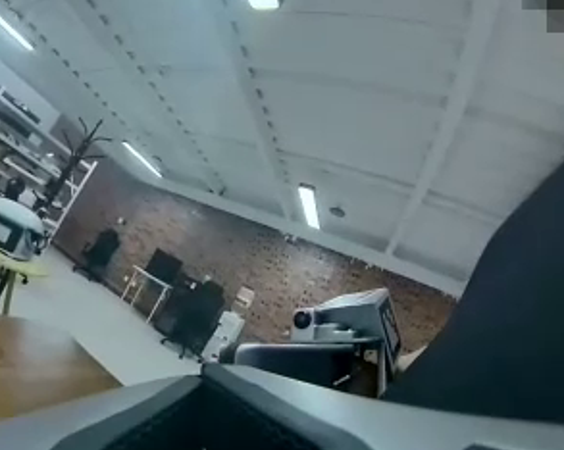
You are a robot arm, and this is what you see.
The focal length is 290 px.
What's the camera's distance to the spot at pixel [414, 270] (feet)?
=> 14.8 feet
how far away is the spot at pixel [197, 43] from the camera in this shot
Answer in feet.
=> 7.6 feet
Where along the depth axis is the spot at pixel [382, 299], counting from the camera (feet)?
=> 0.8 feet
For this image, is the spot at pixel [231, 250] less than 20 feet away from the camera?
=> yep
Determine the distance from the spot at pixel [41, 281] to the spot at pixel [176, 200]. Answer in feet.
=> 9.0 feet
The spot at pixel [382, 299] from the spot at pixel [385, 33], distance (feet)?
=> 6.8 feet
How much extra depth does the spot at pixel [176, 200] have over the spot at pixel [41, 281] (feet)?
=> 7.4 feet
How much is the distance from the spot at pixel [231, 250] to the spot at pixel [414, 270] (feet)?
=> 9.4 feet
